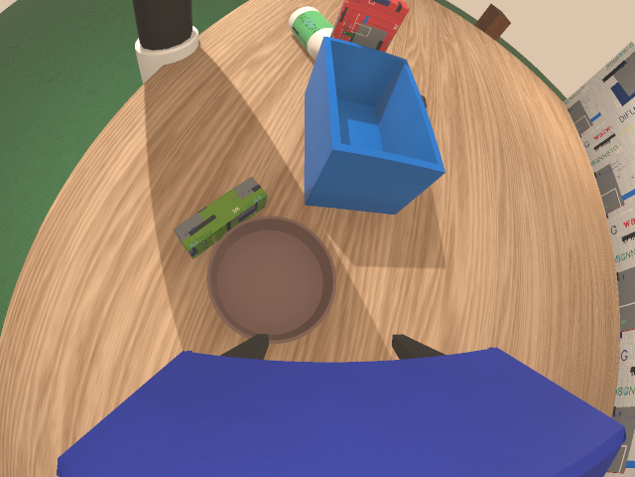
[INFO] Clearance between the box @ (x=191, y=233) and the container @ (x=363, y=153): 3.6 cm
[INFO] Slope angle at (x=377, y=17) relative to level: 90°
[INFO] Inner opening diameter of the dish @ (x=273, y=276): 9.3 cm
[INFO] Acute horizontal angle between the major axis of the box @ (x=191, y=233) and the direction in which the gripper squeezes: 44°
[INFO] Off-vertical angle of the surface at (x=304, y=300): 90°
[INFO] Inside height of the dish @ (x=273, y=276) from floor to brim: 1.5 cm
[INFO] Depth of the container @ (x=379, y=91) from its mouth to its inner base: 7.8 cm
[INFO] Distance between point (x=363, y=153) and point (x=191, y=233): 13.6 cm
